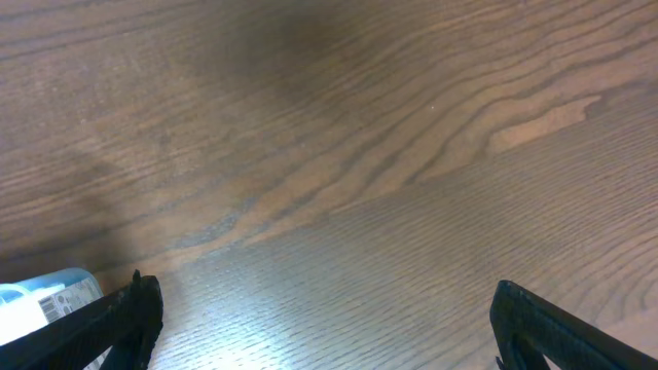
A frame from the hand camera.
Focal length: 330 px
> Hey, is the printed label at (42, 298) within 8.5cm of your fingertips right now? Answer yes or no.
no
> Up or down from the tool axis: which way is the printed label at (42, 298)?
down
